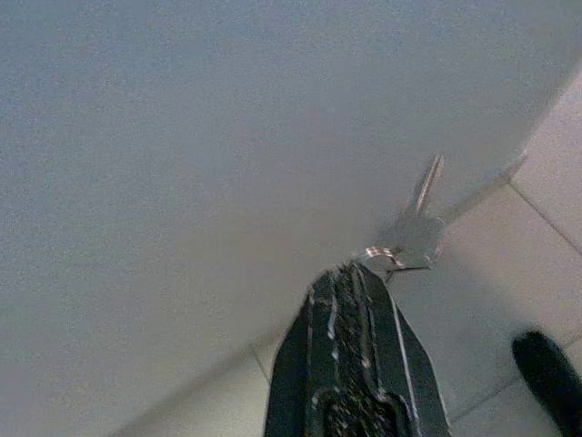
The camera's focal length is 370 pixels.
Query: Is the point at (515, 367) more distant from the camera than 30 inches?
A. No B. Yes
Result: A
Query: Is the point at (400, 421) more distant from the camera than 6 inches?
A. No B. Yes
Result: A
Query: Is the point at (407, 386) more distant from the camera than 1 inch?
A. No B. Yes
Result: B
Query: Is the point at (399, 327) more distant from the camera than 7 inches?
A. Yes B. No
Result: B
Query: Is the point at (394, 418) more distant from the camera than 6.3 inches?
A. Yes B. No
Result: B
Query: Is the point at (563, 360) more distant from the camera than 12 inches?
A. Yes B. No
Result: A
